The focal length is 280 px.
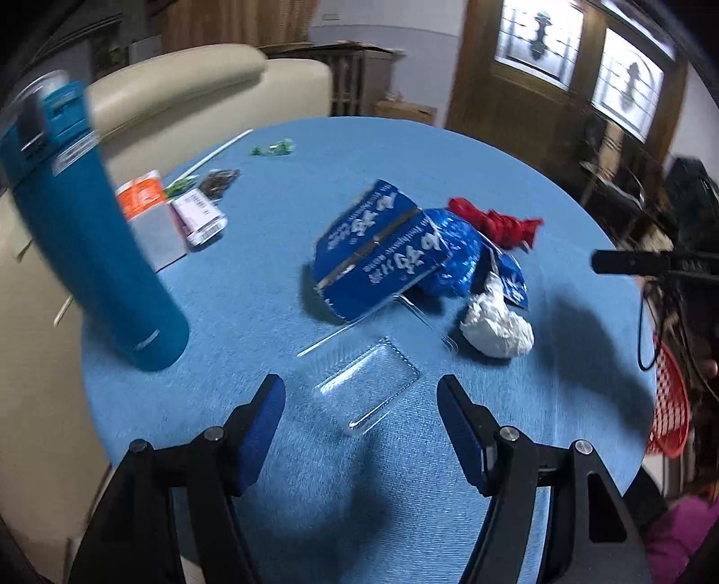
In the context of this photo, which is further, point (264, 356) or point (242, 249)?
point (242, 249)

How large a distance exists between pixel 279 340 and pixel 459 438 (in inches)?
5.92

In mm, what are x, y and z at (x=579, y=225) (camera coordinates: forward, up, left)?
(366, 151, -401)

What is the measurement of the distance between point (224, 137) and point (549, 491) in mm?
760

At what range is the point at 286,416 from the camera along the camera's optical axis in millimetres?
166

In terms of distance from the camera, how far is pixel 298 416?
0.547 ft

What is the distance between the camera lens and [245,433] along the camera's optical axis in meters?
0.074

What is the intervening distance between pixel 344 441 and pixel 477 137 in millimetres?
2746

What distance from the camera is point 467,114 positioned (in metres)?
1.896

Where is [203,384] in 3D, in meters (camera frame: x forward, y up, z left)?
(0.172, -0.055, 0.113)

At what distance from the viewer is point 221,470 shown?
0.199 feet

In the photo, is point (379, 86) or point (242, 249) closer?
point (242, 249)

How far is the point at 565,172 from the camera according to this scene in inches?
72.19

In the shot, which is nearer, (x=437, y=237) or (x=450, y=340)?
(x=437, y=237)

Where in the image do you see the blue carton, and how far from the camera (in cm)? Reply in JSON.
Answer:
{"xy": [378, 252], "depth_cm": 17.3}

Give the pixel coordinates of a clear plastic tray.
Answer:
[366,387]

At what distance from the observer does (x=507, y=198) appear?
0.376 metres

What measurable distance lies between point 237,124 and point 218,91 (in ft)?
0.343

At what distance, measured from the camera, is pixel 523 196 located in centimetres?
39.1
